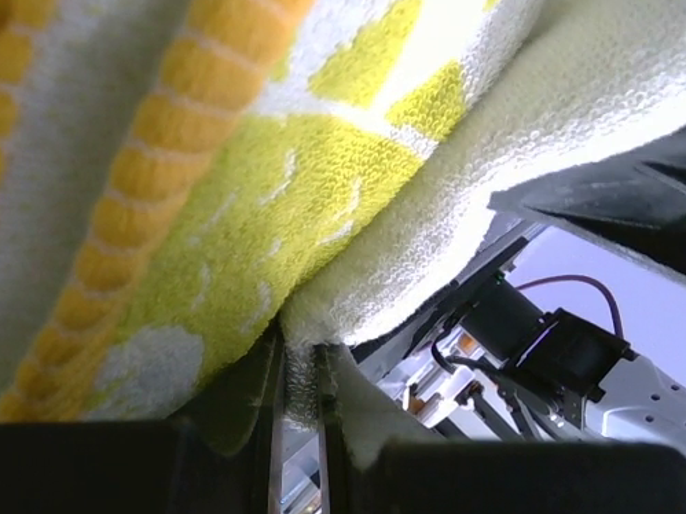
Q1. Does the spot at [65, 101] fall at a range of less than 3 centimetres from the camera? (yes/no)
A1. No

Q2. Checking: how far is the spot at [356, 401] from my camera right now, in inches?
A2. 3.4 inches

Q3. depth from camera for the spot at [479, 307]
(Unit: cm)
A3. 51.5 centimetres

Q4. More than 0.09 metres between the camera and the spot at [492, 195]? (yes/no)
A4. Yes

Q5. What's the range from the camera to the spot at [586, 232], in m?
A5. 0.140 metres

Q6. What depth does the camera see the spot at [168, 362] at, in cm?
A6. 9.8 centimetres

